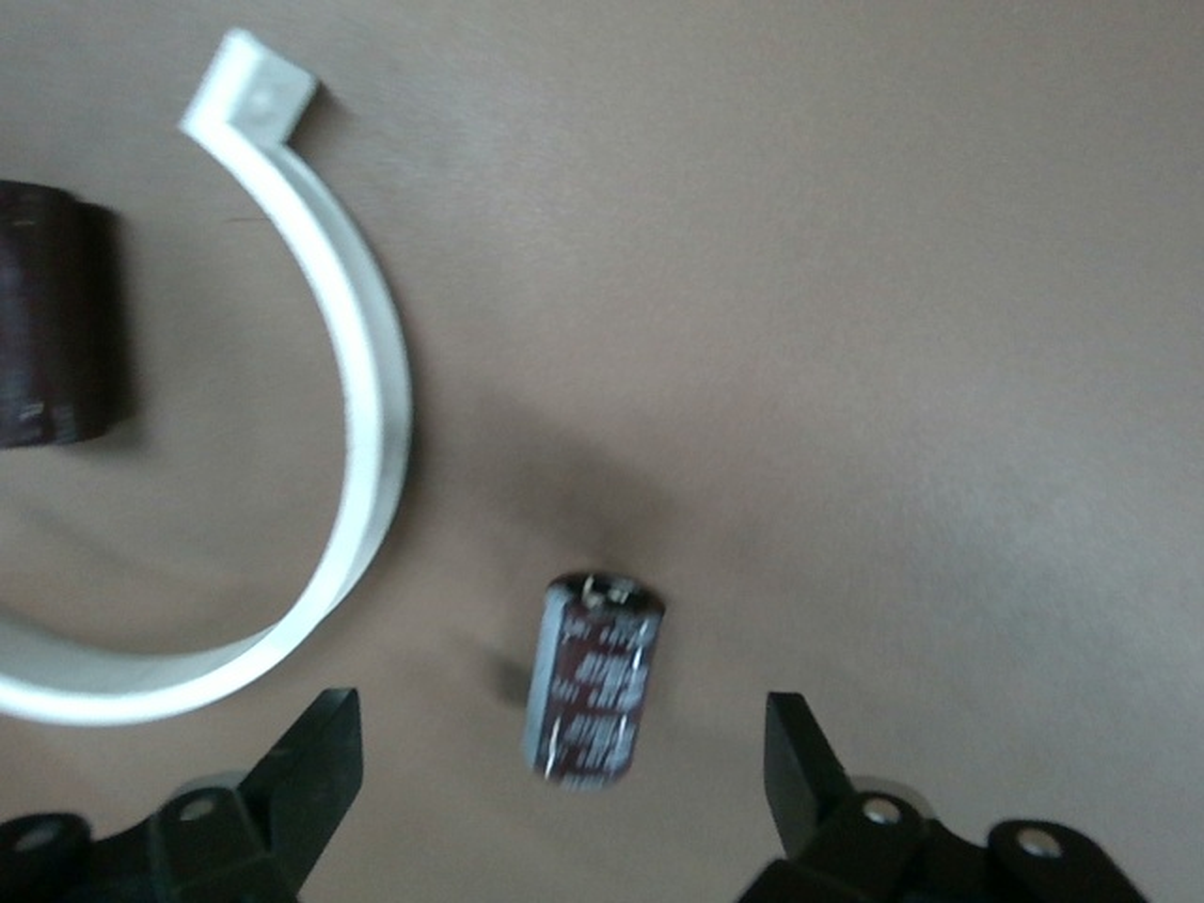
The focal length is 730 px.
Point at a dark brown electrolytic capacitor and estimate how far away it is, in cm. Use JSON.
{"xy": [51, 390], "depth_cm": 17.5}
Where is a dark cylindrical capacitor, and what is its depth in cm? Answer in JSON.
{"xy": [604, 619], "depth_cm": 17.5}
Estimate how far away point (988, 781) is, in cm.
20.4
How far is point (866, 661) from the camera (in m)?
0.20
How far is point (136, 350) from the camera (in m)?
0.19
